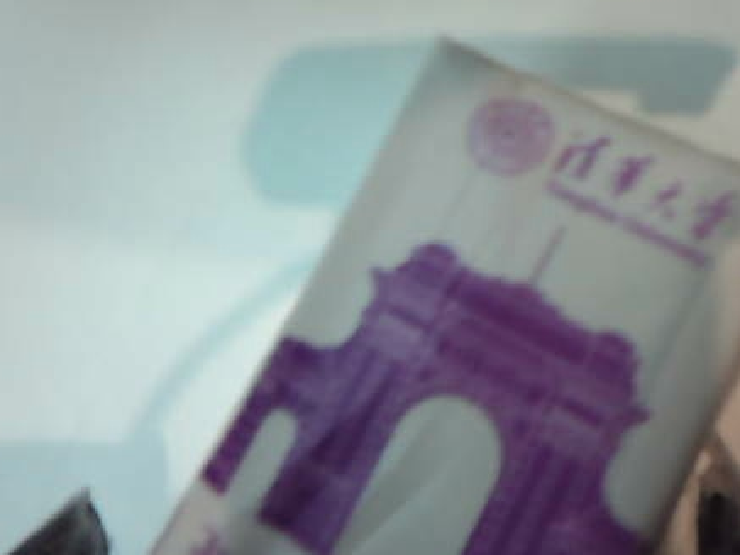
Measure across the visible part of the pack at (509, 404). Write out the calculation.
True size ≈ 4.8 cm
Opposite edges: (298, 302), (680, 488)
Size in the image = √((680 - 298)² + (488 - 302)²) = 425 px
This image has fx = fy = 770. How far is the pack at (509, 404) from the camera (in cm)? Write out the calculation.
Distance = focal length · true size / size in the image = 770 · 4.8 / 425 = 8.7 cm
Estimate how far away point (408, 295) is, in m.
0.090
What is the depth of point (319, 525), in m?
0.086
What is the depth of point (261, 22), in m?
0.137
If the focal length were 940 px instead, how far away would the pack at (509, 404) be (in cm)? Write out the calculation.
Distance = focal length · true size / size in the image = 940 · 4.8 / 425 = 10.6 cm
